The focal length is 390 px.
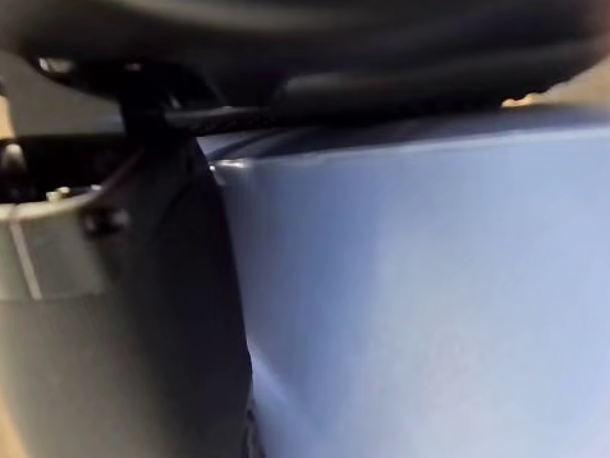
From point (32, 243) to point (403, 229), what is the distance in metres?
0.058

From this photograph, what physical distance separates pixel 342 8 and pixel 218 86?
0.021 metres

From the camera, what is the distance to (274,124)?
2.95 inches

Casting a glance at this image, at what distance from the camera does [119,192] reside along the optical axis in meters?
0.048

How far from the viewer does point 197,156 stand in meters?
0.066

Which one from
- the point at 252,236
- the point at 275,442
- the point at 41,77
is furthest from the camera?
the point at 275,442

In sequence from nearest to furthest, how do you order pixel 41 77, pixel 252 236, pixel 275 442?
pixel 41 77, pixel 252 236, pixel 275 442

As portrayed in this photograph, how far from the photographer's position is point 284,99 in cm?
6.4

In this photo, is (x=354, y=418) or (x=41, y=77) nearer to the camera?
(x=41, y=77)

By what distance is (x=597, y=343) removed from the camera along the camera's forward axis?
0.066 metres

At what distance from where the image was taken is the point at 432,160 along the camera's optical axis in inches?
2.48

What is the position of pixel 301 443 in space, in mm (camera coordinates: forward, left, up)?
(106, 1, -59)

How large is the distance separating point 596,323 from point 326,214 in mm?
49

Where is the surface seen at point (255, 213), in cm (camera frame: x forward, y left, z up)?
(8.0, 1.0, 0.3)

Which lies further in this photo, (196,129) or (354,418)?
(354,418)

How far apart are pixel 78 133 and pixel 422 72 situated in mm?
52

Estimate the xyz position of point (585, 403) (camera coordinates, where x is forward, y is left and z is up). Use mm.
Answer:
(70, -50, -31)

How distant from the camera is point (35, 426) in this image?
54 mm

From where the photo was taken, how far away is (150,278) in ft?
0.179

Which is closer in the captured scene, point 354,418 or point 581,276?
point 581,276

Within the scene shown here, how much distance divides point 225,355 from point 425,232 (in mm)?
44

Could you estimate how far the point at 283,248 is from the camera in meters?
0.080

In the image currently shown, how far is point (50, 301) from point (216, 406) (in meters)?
0.036
